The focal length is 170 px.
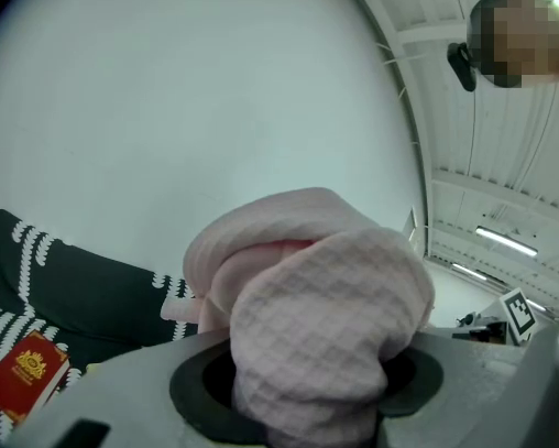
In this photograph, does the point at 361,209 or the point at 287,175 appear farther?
the point at 361,209

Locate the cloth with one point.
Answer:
[319,315]

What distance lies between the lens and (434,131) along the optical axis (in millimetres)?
1377

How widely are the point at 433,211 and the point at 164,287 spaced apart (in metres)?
4.530

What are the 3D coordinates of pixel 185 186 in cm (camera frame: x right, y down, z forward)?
(-36.0, -14.5, 60.9)

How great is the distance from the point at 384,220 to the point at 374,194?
498 mm

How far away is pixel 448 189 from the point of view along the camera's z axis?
1.980 metres

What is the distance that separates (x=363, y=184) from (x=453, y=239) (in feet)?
14.773

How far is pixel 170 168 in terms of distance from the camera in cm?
56.2

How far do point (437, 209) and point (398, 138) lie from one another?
262.3cm

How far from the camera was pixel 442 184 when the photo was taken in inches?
70.46

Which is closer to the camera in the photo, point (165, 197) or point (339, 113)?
point (165, 197)

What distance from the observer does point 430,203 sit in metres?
2.416

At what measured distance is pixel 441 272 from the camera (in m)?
4.428

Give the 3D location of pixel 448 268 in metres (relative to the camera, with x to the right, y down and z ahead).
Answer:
(6.399, 1.568, 4.249)

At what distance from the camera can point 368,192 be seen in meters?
1.315

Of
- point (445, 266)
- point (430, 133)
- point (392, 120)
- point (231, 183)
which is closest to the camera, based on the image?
point (231, 183)

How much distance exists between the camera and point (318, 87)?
0.783 m
